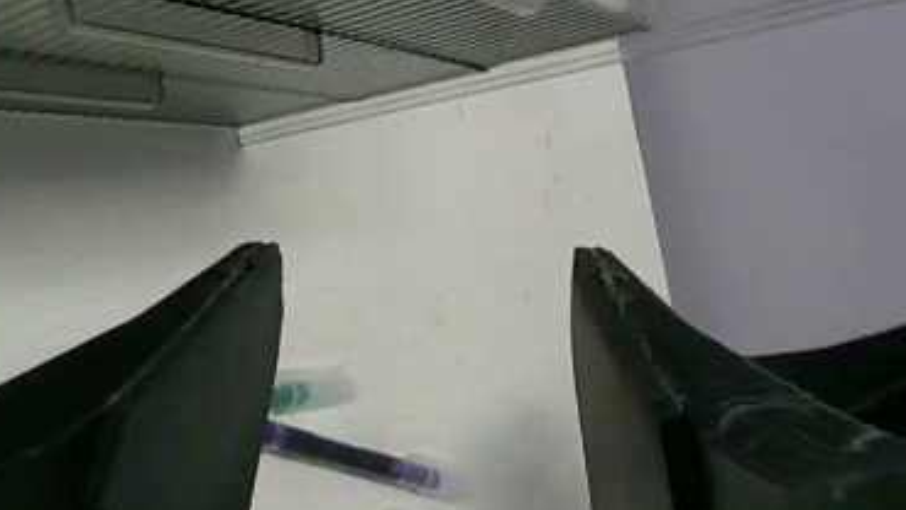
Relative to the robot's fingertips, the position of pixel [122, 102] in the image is higher.
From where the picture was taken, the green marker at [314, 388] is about 36.0 cm away.
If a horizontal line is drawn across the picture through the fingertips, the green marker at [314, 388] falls below it.
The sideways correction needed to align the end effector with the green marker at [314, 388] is 4.8 cm to the left.
